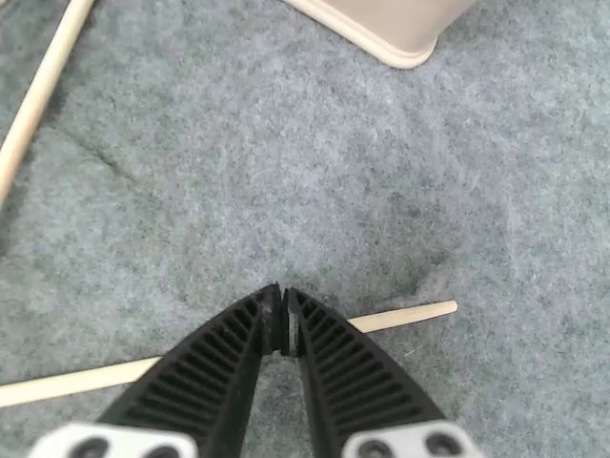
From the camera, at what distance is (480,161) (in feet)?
0.605

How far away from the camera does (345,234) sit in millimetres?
162

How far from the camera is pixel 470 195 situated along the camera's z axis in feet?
0.592

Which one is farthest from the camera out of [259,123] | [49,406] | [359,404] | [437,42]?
[437,42]

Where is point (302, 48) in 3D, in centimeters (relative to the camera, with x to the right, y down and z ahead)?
(0.1, -6.8, 16.9)

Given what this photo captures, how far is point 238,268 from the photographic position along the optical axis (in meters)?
0.148

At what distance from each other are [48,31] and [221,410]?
0.444 feet

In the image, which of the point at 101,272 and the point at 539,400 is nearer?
the point at 101,272

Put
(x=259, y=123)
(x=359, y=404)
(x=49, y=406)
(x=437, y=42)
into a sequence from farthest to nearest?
(x=437, y=42)
(x=259, y=123)
(x=49, y=406)
(x=359, y=404)

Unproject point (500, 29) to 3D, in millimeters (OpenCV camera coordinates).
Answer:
(92, -90, 199)

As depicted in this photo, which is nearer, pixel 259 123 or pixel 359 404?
pixel 359 404

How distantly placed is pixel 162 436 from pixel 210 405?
0.015 meters

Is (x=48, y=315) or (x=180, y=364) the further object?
(x=48, y=315)

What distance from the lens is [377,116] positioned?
0.174 metres

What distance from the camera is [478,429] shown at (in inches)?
6.46

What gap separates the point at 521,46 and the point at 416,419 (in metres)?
0.187

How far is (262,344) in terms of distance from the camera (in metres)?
0.119

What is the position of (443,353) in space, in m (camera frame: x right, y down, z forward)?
(0.054, 0.049, 0.165)

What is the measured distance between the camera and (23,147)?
13.5cm

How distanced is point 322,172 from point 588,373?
14.2cm

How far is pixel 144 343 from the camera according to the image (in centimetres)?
13.6

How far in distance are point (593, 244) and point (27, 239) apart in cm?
22.3

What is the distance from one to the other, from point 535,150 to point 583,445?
12.6 cm
